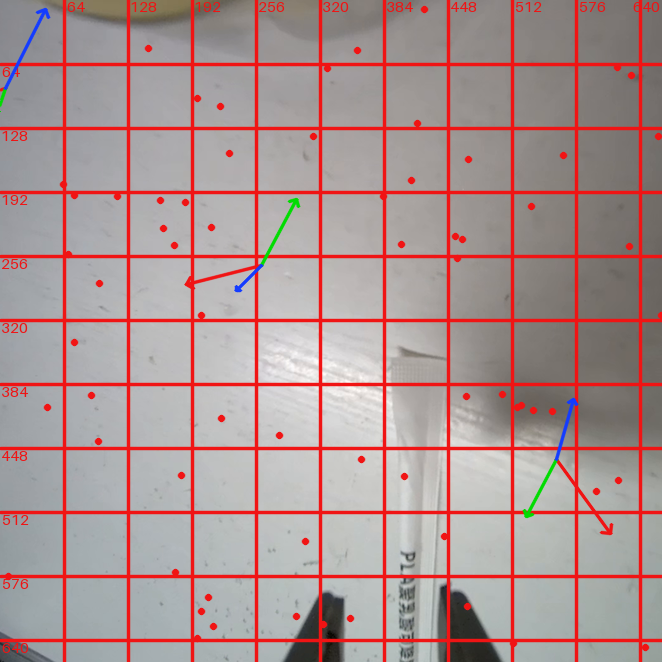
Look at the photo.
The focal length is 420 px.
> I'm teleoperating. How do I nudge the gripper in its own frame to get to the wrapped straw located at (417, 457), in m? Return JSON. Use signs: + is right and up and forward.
{"right_m": 0.009, "up_m": 0.010, "forward_m": 0.040}
